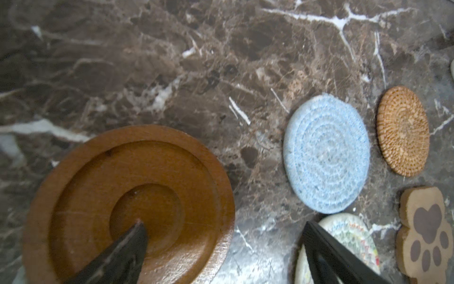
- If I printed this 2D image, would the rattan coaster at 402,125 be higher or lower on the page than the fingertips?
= higher
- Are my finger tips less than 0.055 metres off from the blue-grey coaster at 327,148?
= no
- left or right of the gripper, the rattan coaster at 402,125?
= right
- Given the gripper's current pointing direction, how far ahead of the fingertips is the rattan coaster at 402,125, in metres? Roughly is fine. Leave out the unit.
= 0.12
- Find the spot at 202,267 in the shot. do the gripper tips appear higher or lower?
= higher
